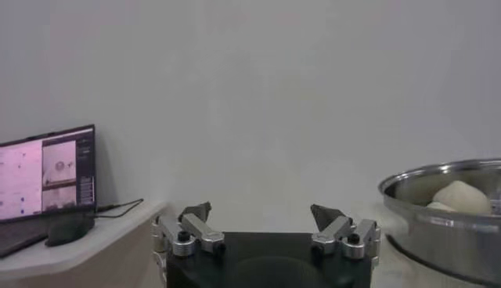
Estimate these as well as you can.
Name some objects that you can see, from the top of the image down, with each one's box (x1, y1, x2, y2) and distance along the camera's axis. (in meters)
- laptop: [0, 125, 96, 257]; 0.750 m
- stainless steel pot: [379, 159, 501, 286]; 0.260 m
- white bun: [433, 181, 492, 214]; 0.415 m
- black computer mouse: [45, 214, 95, 247]; 0.493 m

